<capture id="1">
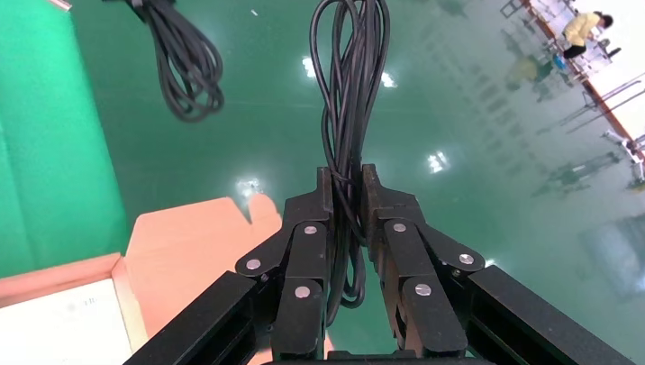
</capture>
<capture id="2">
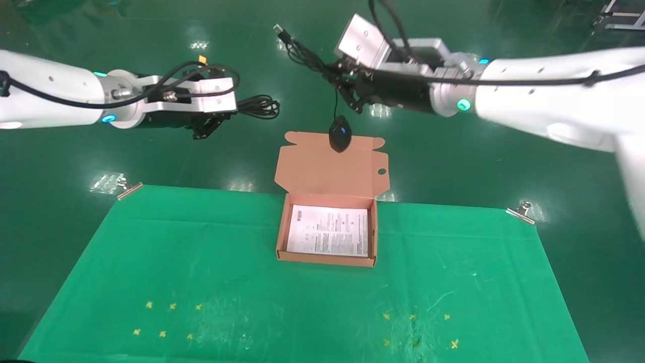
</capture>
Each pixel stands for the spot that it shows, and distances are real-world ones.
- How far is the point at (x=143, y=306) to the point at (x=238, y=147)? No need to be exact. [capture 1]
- 36 cm
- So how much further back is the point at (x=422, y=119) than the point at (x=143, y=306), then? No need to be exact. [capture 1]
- 70 cm
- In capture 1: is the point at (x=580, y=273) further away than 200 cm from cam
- nope
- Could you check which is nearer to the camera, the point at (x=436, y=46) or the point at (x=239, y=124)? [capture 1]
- the point at (x=239, y=124)
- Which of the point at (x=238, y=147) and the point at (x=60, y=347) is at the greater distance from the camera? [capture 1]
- the point at (x=238, y=147)
